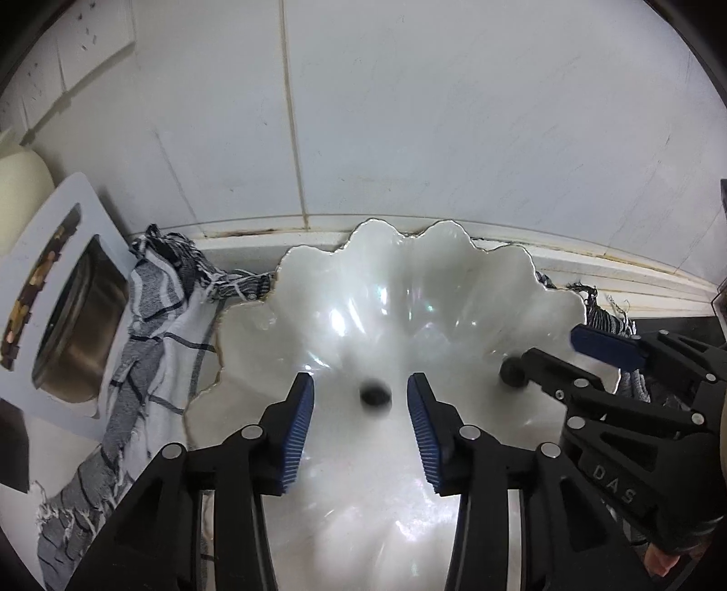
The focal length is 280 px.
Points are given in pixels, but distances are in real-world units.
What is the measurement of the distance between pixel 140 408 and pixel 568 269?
1.454 ft

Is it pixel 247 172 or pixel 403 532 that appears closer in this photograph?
pixel 403 532

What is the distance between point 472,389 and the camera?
0.199 m

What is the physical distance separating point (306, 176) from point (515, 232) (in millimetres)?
195

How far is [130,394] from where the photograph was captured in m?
0.167

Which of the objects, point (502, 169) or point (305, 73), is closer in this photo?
point (305, 73)

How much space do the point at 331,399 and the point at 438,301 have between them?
11.5 cm

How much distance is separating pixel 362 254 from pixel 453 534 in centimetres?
21.5

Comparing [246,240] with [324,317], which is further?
[246,240]

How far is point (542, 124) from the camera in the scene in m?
0.137

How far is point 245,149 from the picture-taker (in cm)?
16.7

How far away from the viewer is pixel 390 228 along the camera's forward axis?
0.203 m

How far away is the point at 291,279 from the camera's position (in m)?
0.182

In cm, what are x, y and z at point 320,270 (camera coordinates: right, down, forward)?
(-2.8, -2.6, 19.2)

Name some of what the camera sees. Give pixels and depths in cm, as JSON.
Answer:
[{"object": "shell-shaped white bowl", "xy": [400, 291], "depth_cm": 21.7}, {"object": "dark fruit", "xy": [375, 393], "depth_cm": 19.7}, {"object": "white tiled wall", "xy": [455, 113], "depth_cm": 14.5}, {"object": "striped cloth", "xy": [150, 336], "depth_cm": 19.7}]

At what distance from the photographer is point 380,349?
0.211 meters

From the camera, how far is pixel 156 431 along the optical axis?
0.161 metres

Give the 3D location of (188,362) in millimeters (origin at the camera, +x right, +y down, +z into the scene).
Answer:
(-152, 48, 210)
